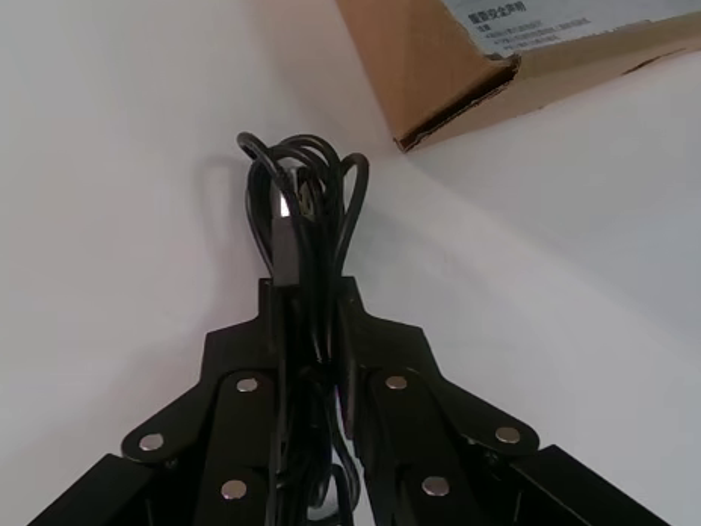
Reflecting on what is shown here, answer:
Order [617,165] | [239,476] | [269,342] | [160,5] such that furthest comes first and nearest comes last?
[617,165], [160,5], [269,342], [239,476]

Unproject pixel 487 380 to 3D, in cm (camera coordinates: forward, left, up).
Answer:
(20.1, -4.0, -3.5)

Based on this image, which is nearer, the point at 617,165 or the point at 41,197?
the point at 41,197

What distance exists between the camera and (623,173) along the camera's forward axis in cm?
24.4

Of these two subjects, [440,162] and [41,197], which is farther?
[440,162]

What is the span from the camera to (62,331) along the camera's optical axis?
0.149 m

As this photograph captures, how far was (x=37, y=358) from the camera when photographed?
0.145 metres

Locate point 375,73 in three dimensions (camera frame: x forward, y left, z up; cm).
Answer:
(19.6, -0.6, 5.5)

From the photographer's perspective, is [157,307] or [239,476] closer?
[239,476]

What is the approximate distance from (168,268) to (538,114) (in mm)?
137

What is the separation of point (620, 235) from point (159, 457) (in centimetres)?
19.0

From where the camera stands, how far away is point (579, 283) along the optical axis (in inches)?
8.86

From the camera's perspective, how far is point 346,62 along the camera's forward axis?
20.1cm

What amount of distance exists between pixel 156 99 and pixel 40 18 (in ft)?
0.114

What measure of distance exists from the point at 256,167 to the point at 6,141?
6.1 centimetres

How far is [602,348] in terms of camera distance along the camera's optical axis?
22.4 cm

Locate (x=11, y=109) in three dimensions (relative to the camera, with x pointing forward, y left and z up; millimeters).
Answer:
(153, 83, 38)

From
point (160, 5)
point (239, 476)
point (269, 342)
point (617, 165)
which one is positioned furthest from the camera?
point (617, 165)

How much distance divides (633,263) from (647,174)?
35mm

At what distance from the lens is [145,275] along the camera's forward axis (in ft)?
0.526

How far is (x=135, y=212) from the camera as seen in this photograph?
0.162 m

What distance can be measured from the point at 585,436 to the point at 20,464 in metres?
0.165

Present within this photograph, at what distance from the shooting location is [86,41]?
0.165 meters
